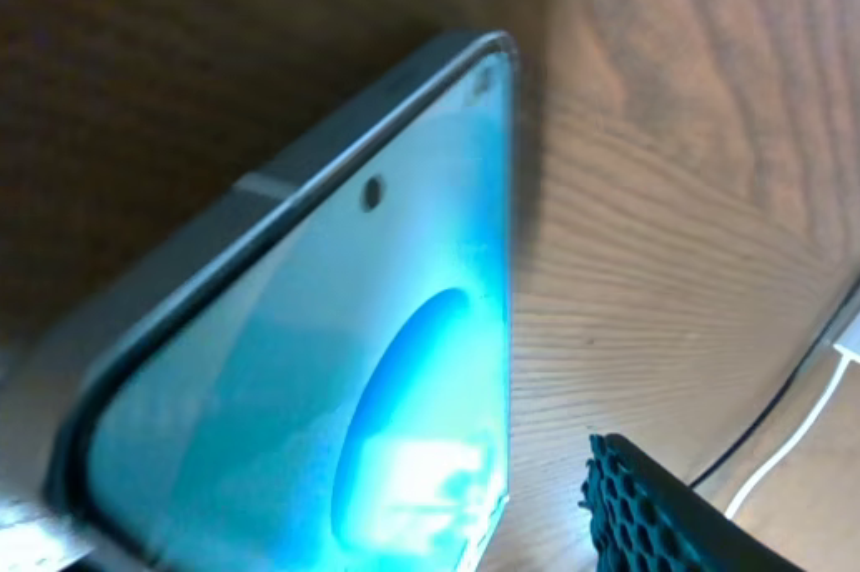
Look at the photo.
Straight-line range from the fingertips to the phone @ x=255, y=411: 5 centimetres.
